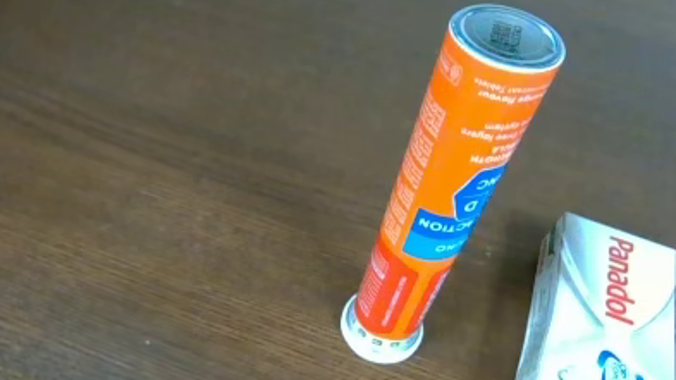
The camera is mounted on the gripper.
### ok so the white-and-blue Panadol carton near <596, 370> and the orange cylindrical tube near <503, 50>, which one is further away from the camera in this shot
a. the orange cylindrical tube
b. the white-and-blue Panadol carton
b

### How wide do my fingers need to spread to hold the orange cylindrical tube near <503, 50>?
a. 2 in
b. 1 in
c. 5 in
b

